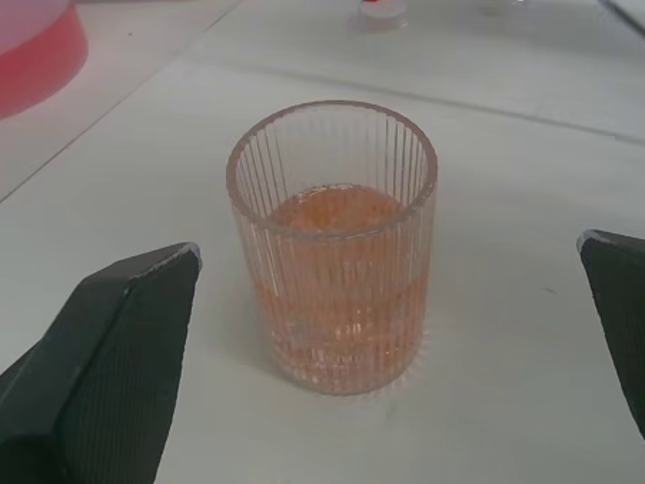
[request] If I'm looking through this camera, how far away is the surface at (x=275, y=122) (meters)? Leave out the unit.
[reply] 0.210
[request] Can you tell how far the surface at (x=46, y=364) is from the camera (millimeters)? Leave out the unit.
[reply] 63
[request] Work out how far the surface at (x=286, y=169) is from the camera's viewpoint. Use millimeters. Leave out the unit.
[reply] 217
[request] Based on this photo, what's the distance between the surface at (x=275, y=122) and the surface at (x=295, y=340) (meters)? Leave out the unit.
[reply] 0.082
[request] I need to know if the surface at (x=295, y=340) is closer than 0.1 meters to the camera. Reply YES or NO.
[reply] NO.
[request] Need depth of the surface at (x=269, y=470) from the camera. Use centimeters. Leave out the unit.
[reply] 21.4
